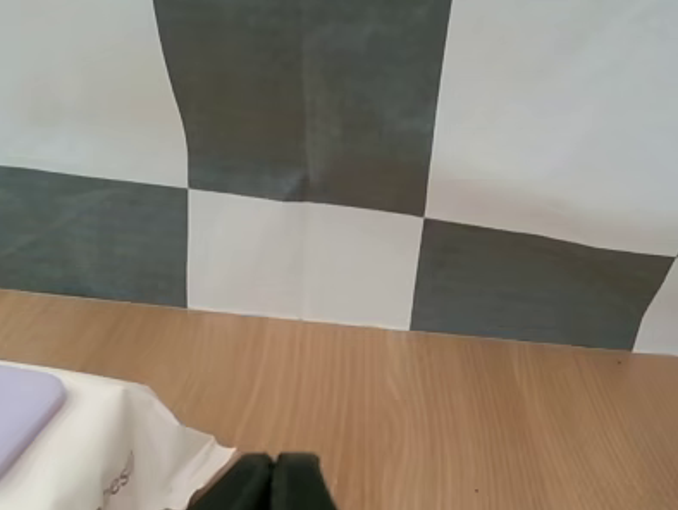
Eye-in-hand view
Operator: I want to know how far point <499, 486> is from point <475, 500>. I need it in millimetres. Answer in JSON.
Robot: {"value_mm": 18}
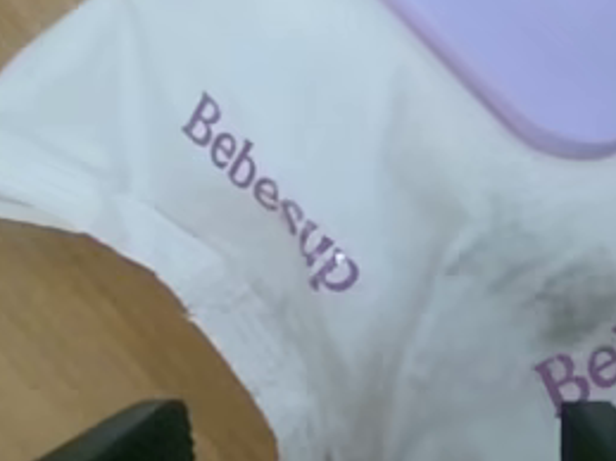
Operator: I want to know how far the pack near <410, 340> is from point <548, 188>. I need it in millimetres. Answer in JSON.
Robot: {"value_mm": 33}
